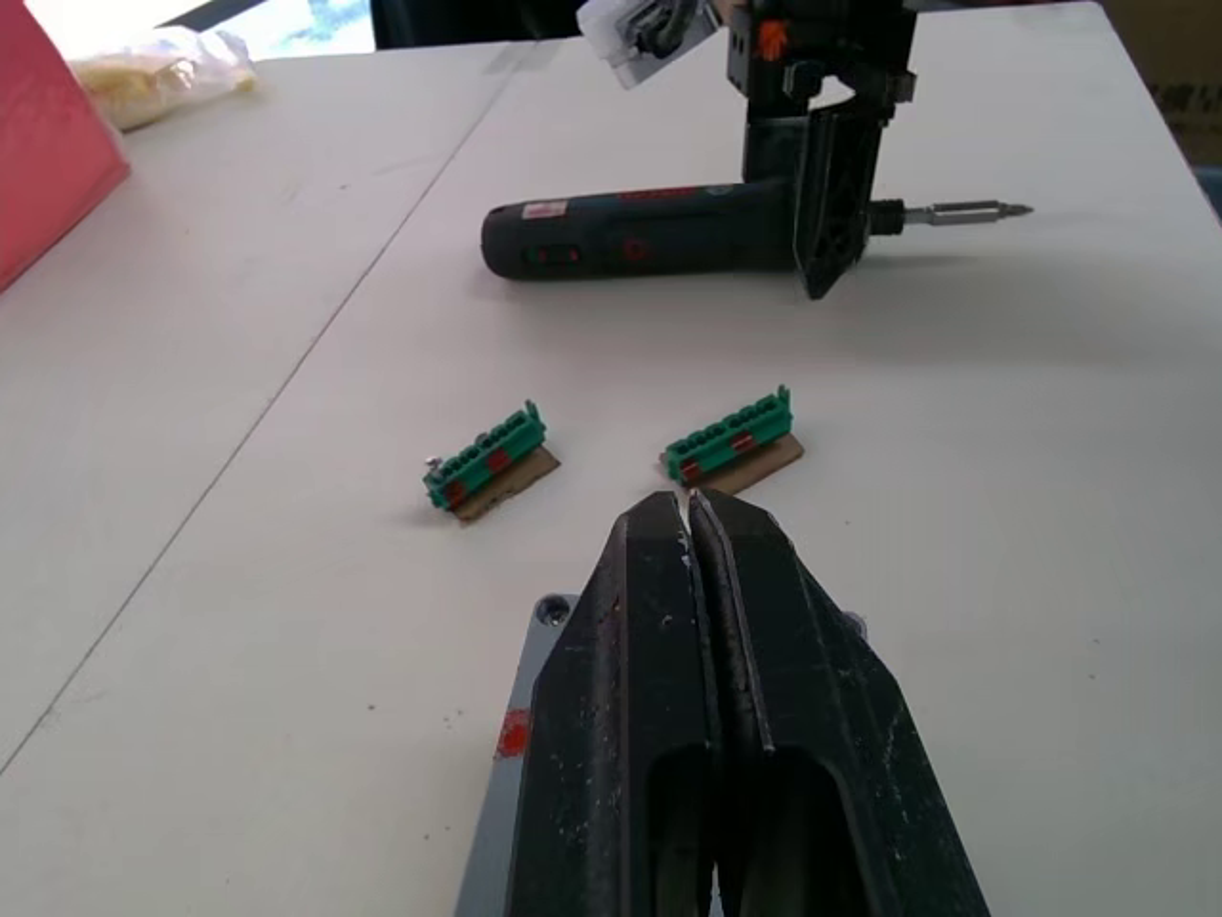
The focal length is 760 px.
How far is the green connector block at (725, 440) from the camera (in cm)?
26.4
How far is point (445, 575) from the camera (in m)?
0.253
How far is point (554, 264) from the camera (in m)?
0.352
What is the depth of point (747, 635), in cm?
6.5
